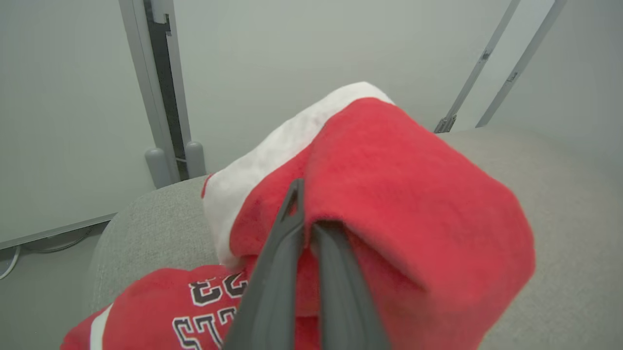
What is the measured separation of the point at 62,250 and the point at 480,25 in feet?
4.43

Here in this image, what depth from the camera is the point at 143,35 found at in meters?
0.38

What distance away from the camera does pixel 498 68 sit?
850mm

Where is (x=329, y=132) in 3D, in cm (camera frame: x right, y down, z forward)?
(0.9, -1.8, 10.3)

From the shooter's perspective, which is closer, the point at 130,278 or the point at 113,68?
the point at 130,278

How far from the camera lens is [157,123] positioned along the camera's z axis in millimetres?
479

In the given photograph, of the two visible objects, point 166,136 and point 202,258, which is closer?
point 202,258

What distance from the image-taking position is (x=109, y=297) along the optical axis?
7.69 inches

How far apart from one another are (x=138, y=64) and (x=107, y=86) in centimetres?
6.4

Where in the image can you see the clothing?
[390, 194]

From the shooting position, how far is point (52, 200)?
0.46 meters

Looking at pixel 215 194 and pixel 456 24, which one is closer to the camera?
pixel 215 194

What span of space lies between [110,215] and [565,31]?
1.38 metres

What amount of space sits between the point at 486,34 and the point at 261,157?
3.429 feet

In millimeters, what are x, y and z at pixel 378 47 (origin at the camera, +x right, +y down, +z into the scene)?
(182, -334, 620)

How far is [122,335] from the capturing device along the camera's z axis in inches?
4.86

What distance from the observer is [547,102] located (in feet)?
2.45

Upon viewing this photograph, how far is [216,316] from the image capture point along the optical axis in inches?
5.10
